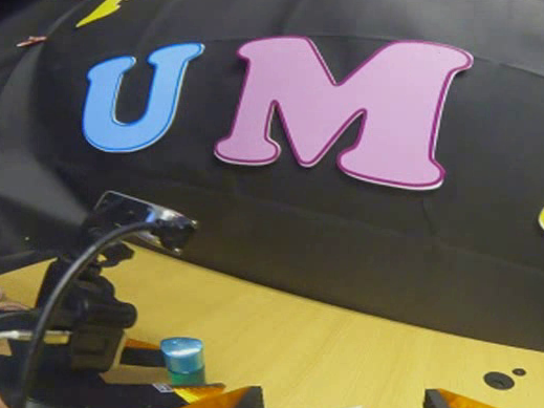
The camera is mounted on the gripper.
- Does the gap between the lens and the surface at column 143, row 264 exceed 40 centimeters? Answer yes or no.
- yes
